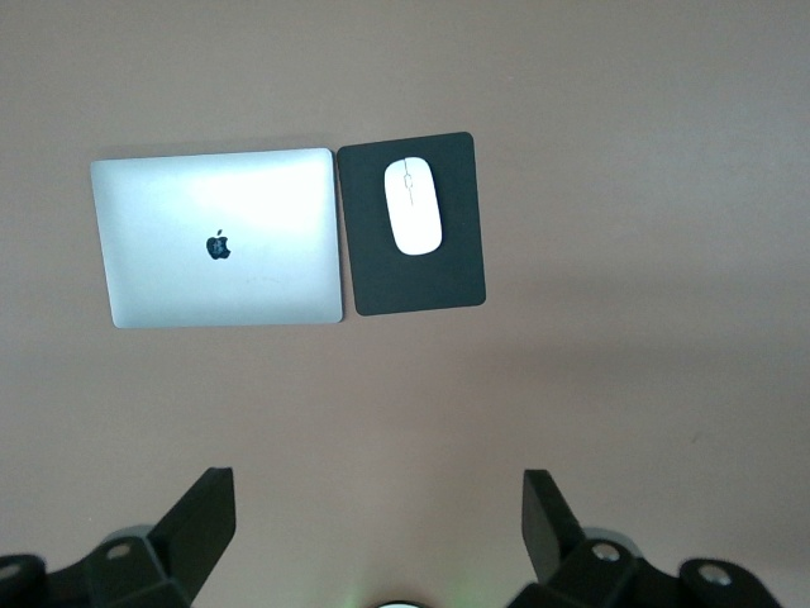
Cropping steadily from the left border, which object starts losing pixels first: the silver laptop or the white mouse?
The silver laptop.
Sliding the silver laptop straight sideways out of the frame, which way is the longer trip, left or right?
Right.
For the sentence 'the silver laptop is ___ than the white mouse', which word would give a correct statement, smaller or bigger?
Bigger.
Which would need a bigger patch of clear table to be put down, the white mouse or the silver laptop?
The silver laptop.
